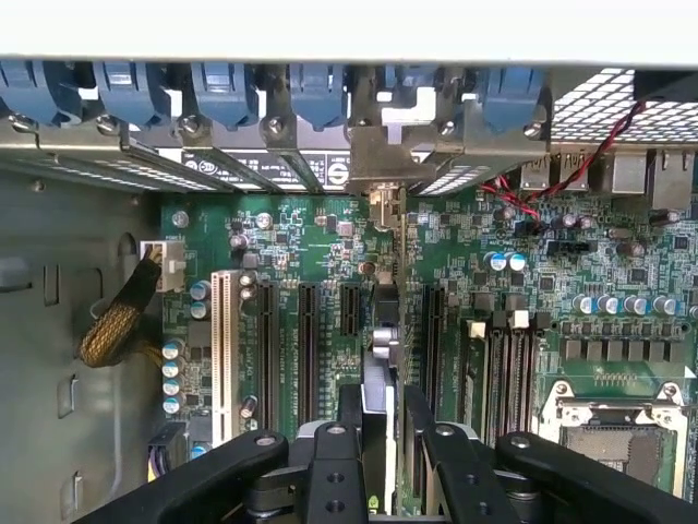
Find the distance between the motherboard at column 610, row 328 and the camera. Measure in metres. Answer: 0.213 metres
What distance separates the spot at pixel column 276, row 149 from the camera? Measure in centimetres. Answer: 10.6 centimetres
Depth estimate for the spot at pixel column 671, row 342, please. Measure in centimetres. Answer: 21.0 centimetres
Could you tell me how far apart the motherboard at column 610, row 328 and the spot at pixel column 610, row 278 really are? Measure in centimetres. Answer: 2.5 centimetres
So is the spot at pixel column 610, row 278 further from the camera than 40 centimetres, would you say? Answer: no
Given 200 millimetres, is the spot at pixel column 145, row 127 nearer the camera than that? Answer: yes
